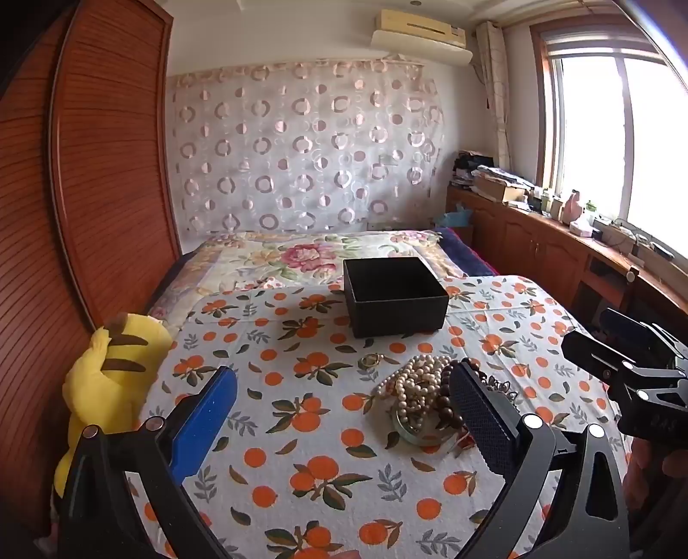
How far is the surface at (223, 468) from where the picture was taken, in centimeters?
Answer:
about 18.3 cm
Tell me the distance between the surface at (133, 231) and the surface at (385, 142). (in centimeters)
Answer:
about 190.2 cm
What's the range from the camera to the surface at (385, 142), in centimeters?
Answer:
about 190.7 cm
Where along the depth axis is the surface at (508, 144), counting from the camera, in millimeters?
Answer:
about 1659 mm
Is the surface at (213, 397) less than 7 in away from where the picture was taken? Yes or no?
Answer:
yes
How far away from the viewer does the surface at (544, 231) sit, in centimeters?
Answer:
about 119.3 cm
